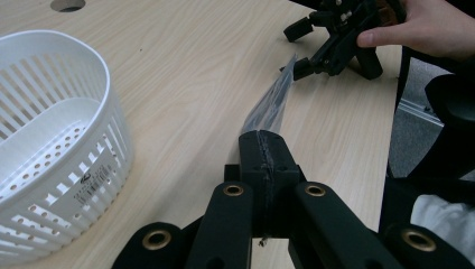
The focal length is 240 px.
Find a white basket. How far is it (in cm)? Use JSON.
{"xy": [66, 154], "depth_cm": 13.5}
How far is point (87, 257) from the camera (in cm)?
19.6
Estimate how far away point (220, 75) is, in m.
0.33
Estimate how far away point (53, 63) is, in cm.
20.9
